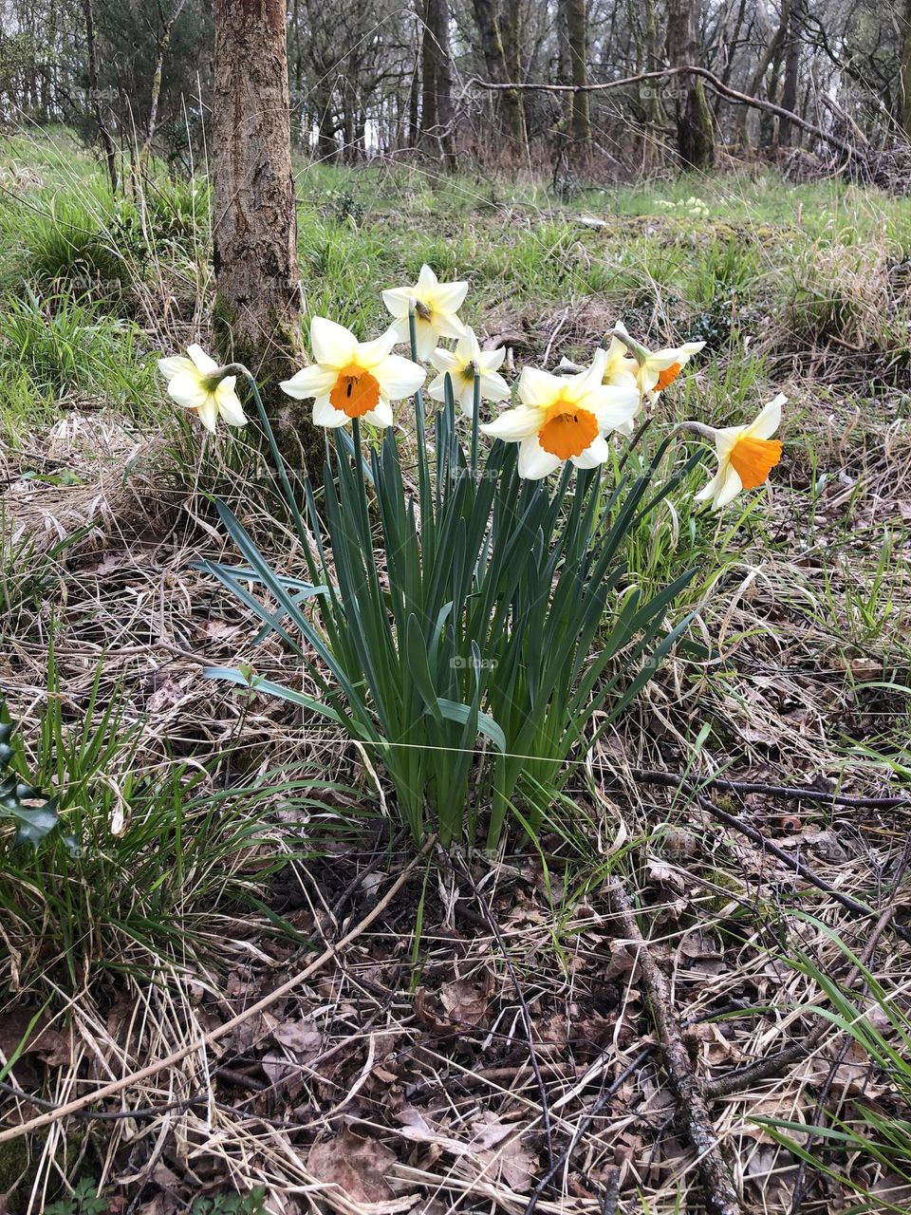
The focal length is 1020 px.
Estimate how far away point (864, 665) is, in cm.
94.1
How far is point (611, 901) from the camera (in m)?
0.721
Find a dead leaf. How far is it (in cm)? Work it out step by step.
Pixel: (354, 1166)
Opposite edges: (311, 1149), (391, 1188)
Apparent size = √((391 - 311)² + (1188 - 1149)²) = 89 px
Actual size ≈ 5.1 cm
Distance = focal length · actual size / apparent size = 1020 · 5.1 / 89 = 58.4 cm
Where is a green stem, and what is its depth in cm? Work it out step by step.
Pixel: (277, 460)
Opposite edges: (241, 364), (316, 575)
Apparent size = √((316 - 241)² + (575 - 364)²) = 224 px
Actual size ≈ 14.7 cm
Distance = focal length · actual size / apparent size = 1020 · 14.7 / 224 = 66.9 cm
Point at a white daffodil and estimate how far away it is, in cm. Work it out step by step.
Pixel: (564, 420)
Opposite edges: (494, 438), (638, 391)
Apparent size = √((638 - 494)² + (438 - 391)²) = 151 px
Actual size ≈ 8.8 cm
Distance = focal length · actual size / apparent size = 1020 · 8.8 / 151 = 59.4 cm
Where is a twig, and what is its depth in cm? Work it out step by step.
Pixel: (523, 1010)
Opposite edges: (467, 867), (551, 1168)
Apparent size = √((551 - 467)² + (1168 - 867)²) = 313 px
Actual size ≈ 21.5 cm
Distance = focal length · actual size / apparent size = 1020 · 21.5 / 313 = 70.1 cm
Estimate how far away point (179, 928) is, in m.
0.635
